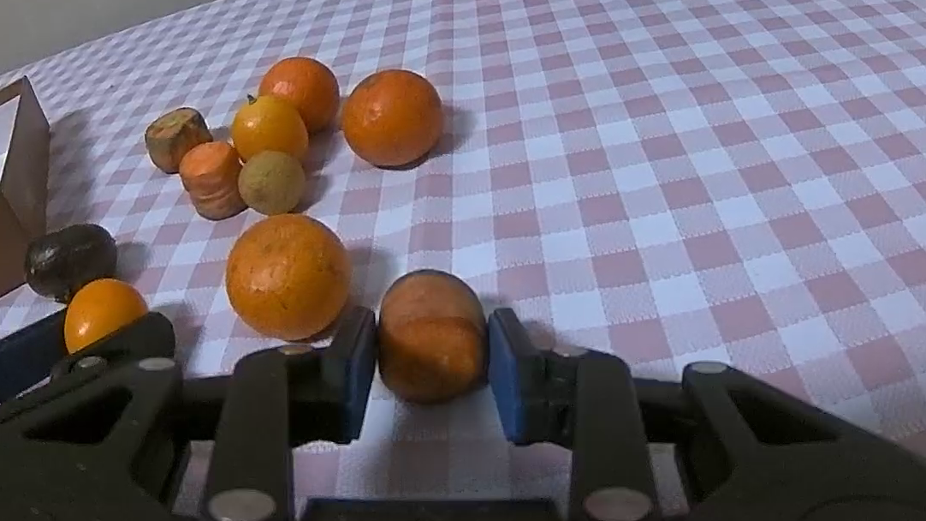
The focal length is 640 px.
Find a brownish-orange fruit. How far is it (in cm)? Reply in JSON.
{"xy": [393, 115], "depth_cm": 24.5}
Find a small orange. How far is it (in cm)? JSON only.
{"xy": [103, 308], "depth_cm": 18.7}
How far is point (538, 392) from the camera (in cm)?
9.6
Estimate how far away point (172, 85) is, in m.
0.42
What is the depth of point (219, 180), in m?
0.25
